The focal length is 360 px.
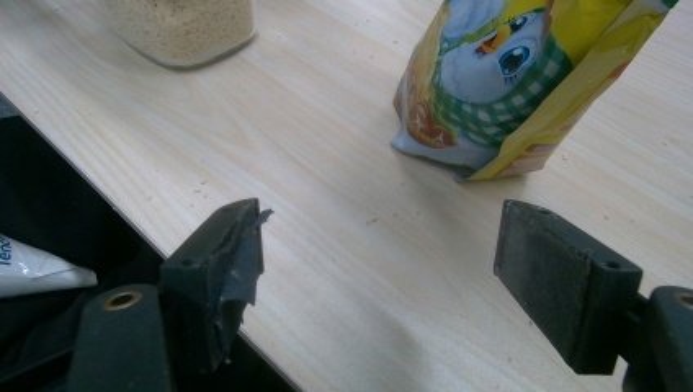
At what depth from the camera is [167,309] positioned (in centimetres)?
6.7

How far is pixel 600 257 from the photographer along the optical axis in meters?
0.069

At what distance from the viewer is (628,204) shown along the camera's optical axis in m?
0.183

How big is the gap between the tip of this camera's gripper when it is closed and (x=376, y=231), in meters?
0.050

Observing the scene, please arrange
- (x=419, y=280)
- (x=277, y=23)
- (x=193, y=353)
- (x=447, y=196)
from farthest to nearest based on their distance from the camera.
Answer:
(x=277, y=23)
(x=447, y=196)
(x=419, y=280)
(x=193, y=353)

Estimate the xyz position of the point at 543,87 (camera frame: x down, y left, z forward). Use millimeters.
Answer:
(-34, -62, 110)

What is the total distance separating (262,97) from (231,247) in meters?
0.144

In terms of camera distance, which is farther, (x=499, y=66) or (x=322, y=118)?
(x=322, y=118)

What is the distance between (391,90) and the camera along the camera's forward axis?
0.217 metres

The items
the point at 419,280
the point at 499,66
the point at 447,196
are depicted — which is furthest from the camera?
the point at 447,196

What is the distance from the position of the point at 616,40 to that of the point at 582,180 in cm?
11.9

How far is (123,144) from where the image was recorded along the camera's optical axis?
0.175 m

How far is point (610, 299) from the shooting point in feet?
0.217

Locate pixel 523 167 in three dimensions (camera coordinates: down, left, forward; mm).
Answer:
(-13, -83, 164)

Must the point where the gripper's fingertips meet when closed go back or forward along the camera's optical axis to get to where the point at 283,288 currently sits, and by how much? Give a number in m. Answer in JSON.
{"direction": "forward", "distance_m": 0.030}

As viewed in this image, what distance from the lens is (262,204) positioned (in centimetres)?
16.4

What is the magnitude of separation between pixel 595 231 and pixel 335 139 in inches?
5.40

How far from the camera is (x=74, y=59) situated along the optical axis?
0.207 metres

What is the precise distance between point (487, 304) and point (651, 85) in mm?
221

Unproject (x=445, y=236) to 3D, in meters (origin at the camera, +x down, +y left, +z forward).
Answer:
(0.018, -0.046, 0.163)

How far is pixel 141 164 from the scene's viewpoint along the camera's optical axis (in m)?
0.169

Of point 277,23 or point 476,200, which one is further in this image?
point 277,23

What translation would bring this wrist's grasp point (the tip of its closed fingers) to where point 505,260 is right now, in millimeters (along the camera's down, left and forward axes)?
(11, -35, -15)

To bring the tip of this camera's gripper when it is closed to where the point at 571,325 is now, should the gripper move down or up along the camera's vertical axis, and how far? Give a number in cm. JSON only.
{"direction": "down", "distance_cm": 2.0}

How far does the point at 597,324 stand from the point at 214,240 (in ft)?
0.256

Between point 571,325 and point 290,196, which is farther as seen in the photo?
point 290,196

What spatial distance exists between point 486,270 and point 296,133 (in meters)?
0.115
